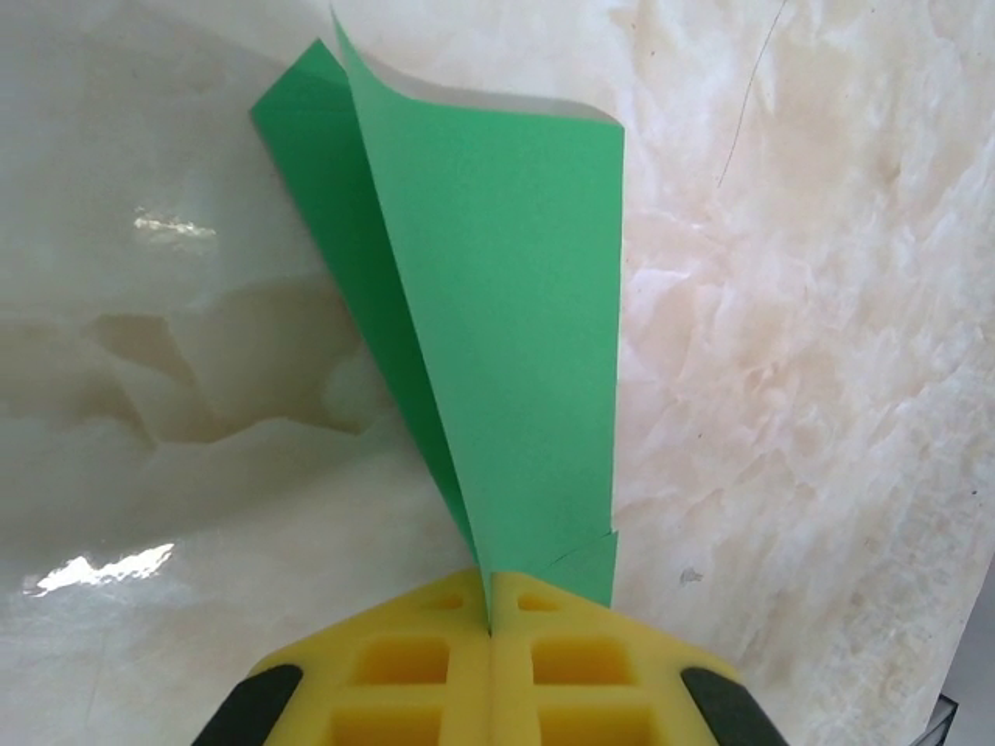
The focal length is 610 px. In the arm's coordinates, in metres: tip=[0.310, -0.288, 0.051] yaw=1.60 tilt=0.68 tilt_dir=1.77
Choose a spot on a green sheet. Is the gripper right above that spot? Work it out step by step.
Green sheet: pixel (468, 244)
Going straight down, the gripper lands at: (377, 502)
Error right in the image ~ 0.022 m
Error up in the image ~ 0.048 m
Image right, in the arm's axes = (cos(yaw), sin(yaw)) = (cos(1.60), sin(1.60)) = (-0.029, 1.000)
Image up, in the arm's axes = (-sin(yaw), cos(yaw)) = (-1.000, -0.029)
Move = error right * image right + error up * image up = 0.022 * (-0.029, 1.000) + 0.048 * (-1.000, -0.029) = (-0.049, 0.021) m
New position = tip + move = (0.310, -0.288) + (-0.049, 0.021) = (0.261, -0.267) m
Length of the move = sqrt((-0.049)**2 + 0.021**2) = 0.053 m
Lined up (within 0.02 m)? 0.053 >= 0.02, so no
